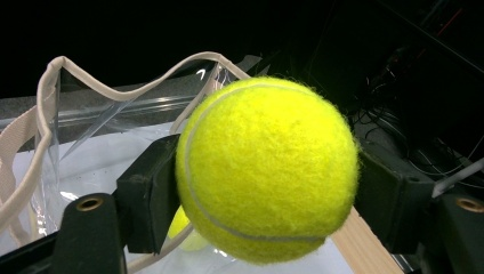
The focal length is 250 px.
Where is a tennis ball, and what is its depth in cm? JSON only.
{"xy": [267, 148], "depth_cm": 7.0}
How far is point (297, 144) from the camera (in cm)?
7.0
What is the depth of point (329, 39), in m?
1.308
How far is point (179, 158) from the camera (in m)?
0.081
